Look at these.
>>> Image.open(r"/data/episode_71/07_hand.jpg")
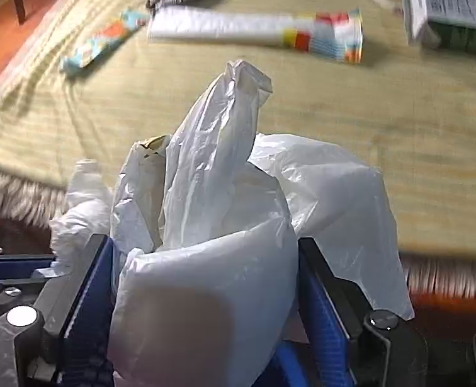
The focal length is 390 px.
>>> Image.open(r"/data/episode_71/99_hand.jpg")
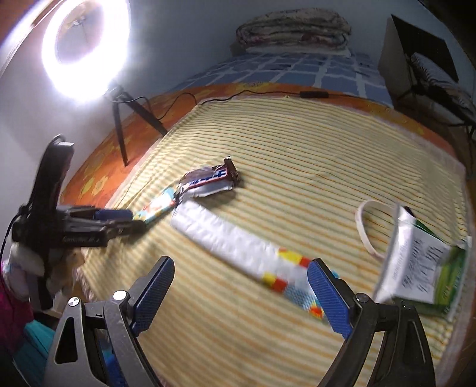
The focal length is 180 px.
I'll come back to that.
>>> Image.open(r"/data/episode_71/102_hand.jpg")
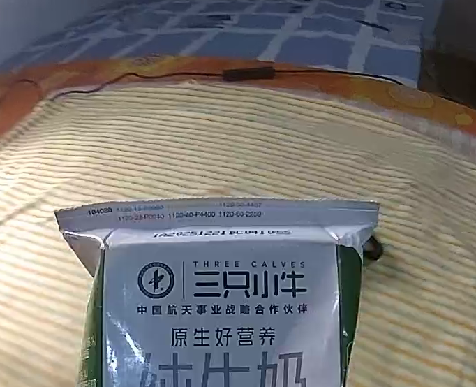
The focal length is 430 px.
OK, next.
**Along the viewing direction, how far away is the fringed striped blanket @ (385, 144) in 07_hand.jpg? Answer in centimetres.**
Approx. 24.6 centimeters

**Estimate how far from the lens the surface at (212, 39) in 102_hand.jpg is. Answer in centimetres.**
Approx. 81.2 centimeters

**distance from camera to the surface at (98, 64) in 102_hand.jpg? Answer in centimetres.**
Approx. 70.9 centimeters

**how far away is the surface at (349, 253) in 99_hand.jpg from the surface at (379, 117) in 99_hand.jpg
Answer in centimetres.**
Approx. 27.5 centimeters

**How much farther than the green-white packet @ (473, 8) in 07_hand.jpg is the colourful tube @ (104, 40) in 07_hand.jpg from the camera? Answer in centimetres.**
Approx. 9.1 centimeters

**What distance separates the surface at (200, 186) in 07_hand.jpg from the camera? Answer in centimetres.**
Approx. 10.9 centimeters

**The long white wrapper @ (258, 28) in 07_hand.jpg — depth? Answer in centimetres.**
Approx. 30.2 centimeters

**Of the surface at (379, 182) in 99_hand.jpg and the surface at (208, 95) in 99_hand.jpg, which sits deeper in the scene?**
The surface at (208, 95) in 99_hand.jpg

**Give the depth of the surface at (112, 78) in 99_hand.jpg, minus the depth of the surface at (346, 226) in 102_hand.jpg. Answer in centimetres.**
13.4 centimeters

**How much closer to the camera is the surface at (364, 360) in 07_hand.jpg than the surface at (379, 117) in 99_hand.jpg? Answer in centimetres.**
16.2 centimeters

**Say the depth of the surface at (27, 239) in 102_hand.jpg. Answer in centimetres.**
Approx. 34.5 centimeters

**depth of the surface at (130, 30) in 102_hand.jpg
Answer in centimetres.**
Approx. 94.7 centimeters

